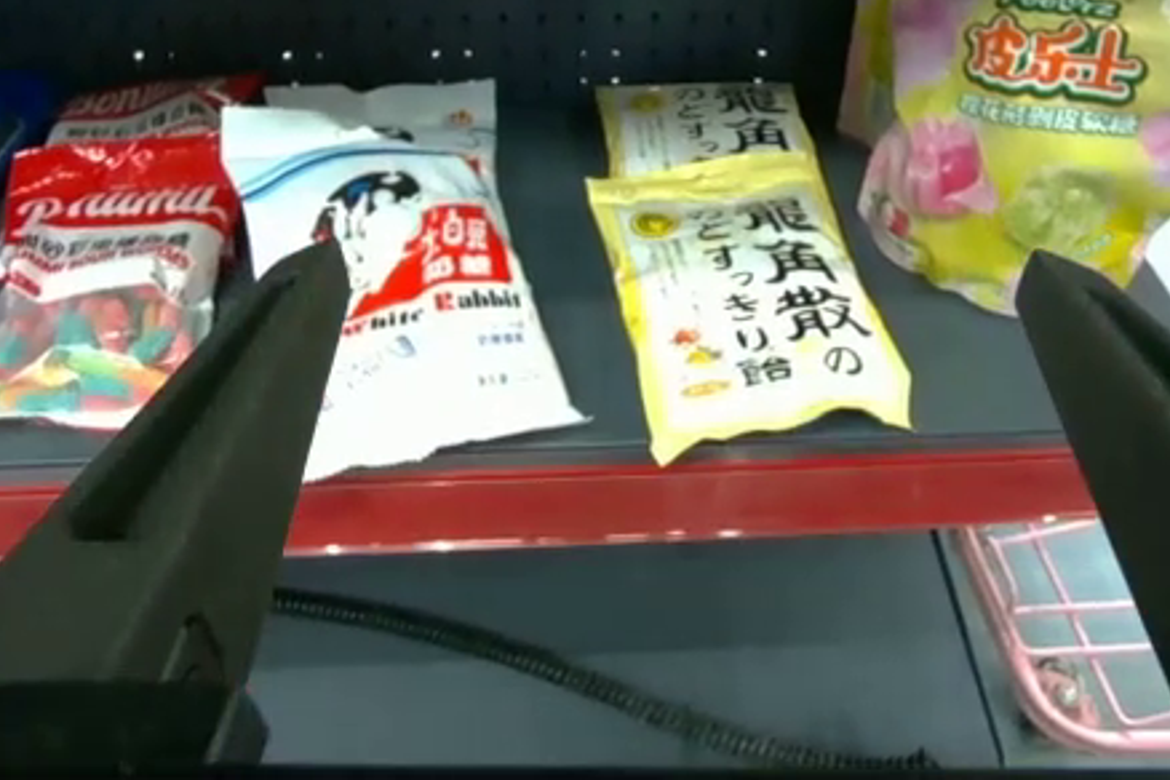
Prompt: I'm wondering whether the yellow bag at (751, 321) is less wide than 6 inches. True or false?
Response: True

